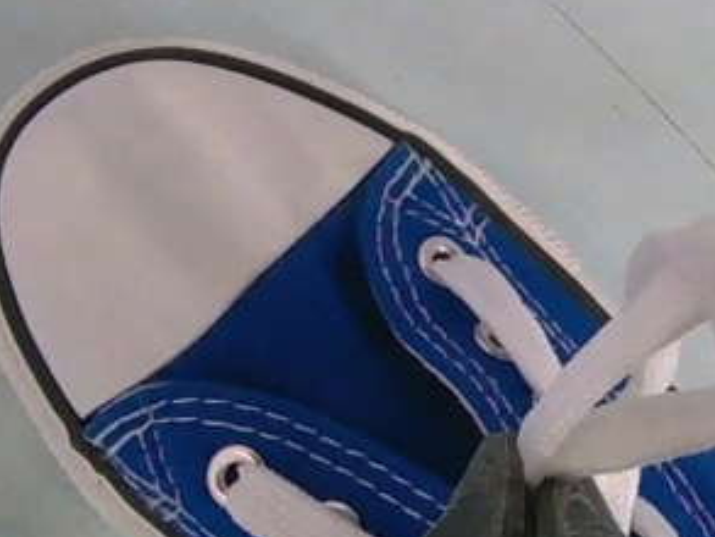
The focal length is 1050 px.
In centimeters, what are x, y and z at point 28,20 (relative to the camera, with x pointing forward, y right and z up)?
(23.0, -6.4, 4.9)

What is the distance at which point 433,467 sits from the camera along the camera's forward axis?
0.160 metres

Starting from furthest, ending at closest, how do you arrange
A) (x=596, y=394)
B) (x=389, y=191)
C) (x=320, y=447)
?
(x=389, y=191), (x=320, y=447), (x=596, y=394)

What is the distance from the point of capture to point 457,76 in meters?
0.230

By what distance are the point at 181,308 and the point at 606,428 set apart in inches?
3.12

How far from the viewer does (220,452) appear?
164 millimetres

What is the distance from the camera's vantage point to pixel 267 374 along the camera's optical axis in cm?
16.8

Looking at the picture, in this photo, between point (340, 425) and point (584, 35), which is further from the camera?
point (584, 35)

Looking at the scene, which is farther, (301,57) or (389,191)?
(301,57)

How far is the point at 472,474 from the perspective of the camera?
126 millimetres

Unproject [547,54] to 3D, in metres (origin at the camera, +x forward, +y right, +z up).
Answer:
(0.232, 0.043, 0.047)

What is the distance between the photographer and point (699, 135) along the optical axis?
0.749ft

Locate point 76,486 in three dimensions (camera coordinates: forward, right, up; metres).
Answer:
(0.205, -0.051, -0.041)

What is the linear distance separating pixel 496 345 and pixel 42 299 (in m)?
0.072

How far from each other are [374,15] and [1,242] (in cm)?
9.4

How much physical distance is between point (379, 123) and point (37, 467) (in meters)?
0.090

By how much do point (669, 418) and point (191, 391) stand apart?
3.16 inches

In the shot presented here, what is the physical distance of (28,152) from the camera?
182 mm

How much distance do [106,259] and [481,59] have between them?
9.7 centimetres

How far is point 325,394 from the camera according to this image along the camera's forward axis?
0.549ft

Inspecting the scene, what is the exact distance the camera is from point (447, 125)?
0.227 meters

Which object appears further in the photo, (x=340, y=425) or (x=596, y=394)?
(x=340, y=425)

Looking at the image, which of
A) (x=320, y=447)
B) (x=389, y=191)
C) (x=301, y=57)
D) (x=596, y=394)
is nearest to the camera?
(x=596, y=394)
